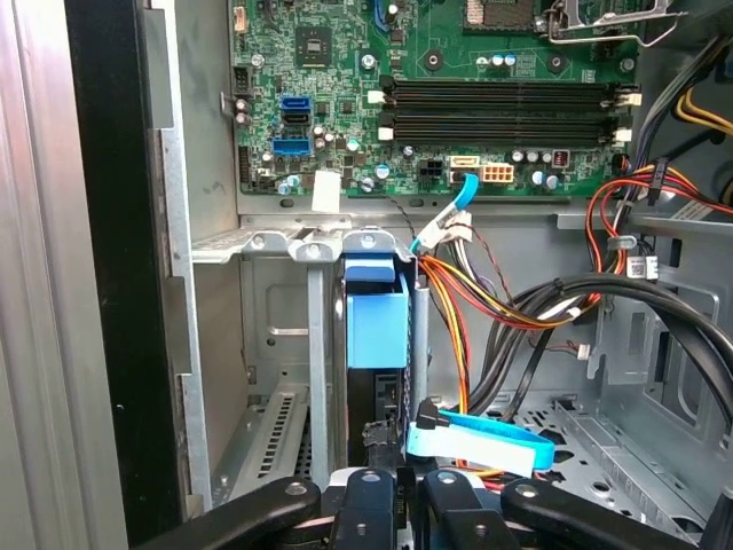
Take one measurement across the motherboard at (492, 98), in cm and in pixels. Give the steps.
Physical size: about 24.3 cm
Edge pixels: (233, 98), (639, 98)
Size in pixels = 639 - 233 = 406 px
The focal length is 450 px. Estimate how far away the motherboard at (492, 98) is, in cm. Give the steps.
Depth = focal length * physical size / size in pixels = 450 * 24.3 / 406 = 26.9 cm
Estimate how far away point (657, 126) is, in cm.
27.6
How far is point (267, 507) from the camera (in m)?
0.098
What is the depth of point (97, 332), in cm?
31.8
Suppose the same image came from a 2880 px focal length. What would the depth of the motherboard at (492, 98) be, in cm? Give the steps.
Depth = focal length * physical size / size in pixels = 2880 * 24.3 / 406 = 172.4 cm
